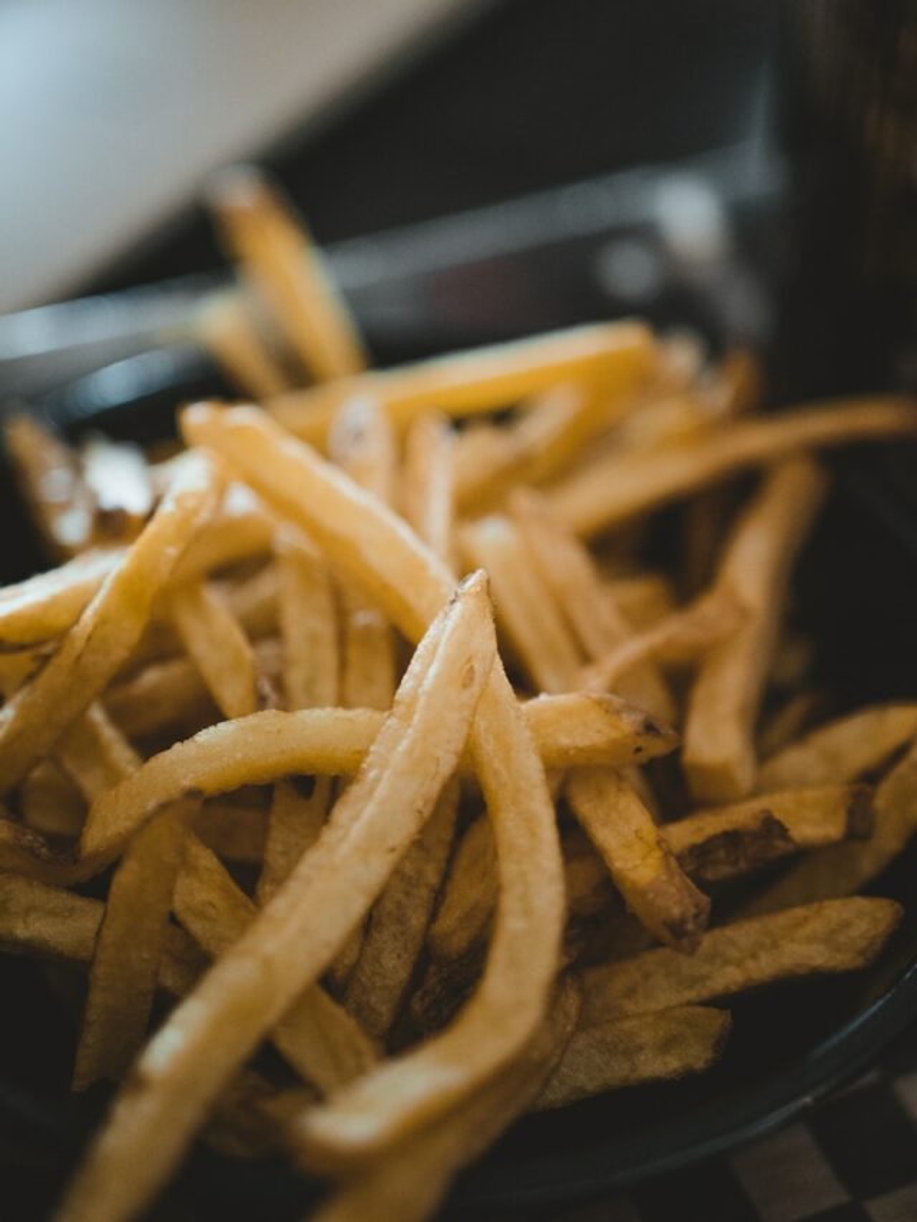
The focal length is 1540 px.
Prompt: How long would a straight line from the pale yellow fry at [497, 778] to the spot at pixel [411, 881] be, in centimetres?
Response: Approx. 2.0 cm

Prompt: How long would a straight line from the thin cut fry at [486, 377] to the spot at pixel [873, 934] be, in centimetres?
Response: Approx. 13.8 cm

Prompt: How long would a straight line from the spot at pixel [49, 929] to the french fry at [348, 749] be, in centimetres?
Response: Approx. 4.6 cm

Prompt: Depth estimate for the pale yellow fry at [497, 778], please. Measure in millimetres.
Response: Approx. 201 mm

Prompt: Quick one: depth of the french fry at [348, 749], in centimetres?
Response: Approx. 20.5 cm

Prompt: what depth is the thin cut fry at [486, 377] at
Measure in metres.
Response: Approx. 0.301 m

